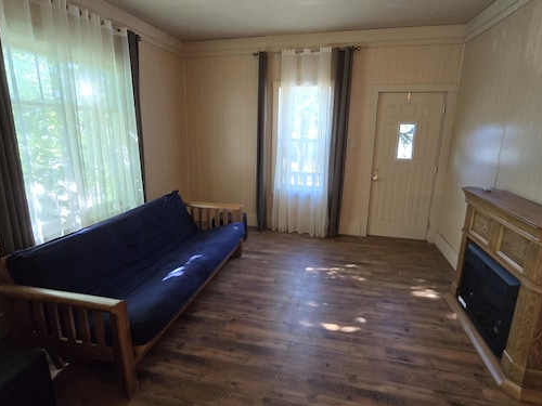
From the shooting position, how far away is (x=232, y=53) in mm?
3861

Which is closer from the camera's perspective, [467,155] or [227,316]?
[227,316]

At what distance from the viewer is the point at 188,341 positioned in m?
2.11

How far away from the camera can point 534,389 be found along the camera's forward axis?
166 centimetres

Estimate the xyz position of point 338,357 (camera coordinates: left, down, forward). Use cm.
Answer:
(-47, 107, 196)

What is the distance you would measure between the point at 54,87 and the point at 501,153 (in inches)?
147

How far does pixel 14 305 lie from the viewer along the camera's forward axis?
5.63 ft

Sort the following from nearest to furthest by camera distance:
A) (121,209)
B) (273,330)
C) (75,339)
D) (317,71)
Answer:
(75,339) < (273,330) < (121,209) < (317,71)

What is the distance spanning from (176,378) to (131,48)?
3114 mm

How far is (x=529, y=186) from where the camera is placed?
2.00 meters

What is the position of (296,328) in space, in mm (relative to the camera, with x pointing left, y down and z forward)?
(-204, 990, 2231)

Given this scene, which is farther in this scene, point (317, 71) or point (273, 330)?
point (317, 71)

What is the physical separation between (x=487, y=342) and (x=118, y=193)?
3438mm

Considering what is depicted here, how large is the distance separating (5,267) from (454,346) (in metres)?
3.05

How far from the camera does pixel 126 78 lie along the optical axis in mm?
2894

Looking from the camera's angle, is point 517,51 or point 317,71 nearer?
point 517,51

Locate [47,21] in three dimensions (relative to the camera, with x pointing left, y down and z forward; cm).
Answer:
(170, -139, 205)

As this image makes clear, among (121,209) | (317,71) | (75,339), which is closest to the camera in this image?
(75,339)

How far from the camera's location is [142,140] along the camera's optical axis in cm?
321

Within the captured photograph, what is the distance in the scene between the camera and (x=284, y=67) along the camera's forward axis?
144 inches

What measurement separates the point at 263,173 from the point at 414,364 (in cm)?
286

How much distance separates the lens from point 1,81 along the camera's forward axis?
177 cm

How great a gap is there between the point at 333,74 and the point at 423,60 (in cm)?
111
